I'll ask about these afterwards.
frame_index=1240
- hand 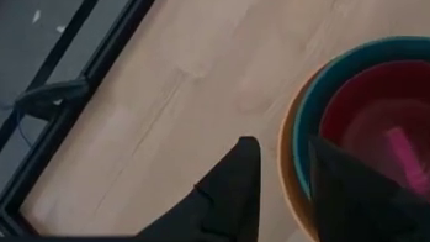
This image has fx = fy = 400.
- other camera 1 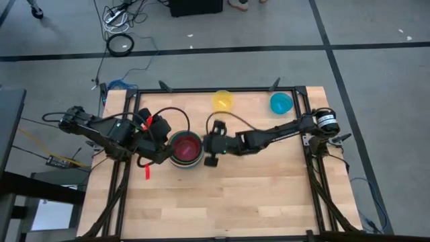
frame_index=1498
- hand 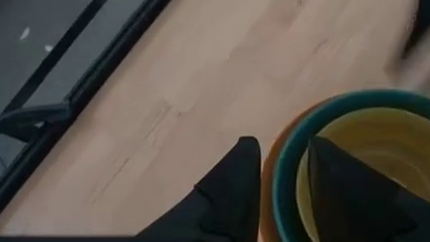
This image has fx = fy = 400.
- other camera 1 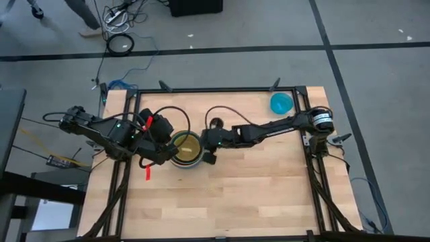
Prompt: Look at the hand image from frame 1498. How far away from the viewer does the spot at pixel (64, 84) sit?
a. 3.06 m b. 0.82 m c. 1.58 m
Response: c. 1.58 m

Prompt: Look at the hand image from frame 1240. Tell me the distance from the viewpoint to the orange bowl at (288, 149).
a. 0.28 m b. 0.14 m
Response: a. 0.28 m

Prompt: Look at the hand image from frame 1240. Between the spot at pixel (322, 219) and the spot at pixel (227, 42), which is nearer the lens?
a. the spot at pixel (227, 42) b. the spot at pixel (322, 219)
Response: b. the spot at pixel (322, 219)

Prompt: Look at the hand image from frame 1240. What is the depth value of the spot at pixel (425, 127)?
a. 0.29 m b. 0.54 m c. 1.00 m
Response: a. 0.29 m

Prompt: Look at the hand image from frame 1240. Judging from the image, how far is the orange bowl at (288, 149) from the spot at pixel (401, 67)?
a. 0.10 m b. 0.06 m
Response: a. 0.10 m

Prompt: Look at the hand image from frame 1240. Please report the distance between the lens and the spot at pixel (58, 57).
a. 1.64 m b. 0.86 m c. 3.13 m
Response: a. 1.64 m

